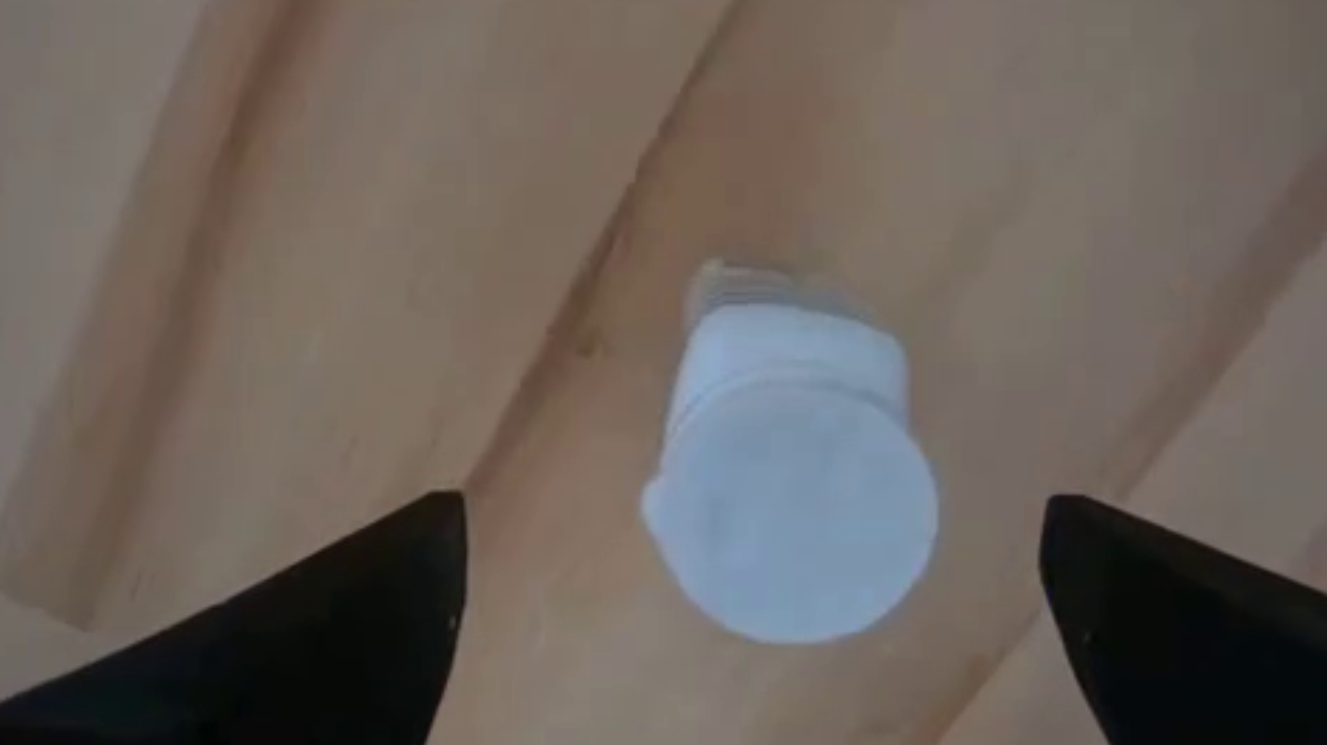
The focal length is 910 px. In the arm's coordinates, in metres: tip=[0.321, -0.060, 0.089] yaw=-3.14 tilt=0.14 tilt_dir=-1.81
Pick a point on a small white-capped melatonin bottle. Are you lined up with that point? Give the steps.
Small white-capped melatonin bottle: at (788, 482)
Going straight down, the gripper lands at: (757, 496)
Offset right in the picture ≈ 0.004 m
Offset up in the picture ≈ 0.002 m
Picture right, in the arm's axes = (cos(yaw), sin(yaw)) = (cos(-3.14), sin(-3.14)) = (-1.000, -0.002)
Picture up, in the arm's axes = (-sin(yaw), cos(yaw)) = (0.002, -1.000)
Move = offset right × picture right + offset up × picture up = 0.004 × (-1.000, -0.002) + 0.002 × (0.002, -1.000) = (-0.004, -0.002) m
New position = tip + move = (0.321, -0.060) + (-0.004, -0.002) = (0.317, -0.062) m
Distance to move = √((-0.004)² + (-0.002)²) = 0.004 m
Lined up (within 0.02 m)? 0.004 < 0.02, so yes
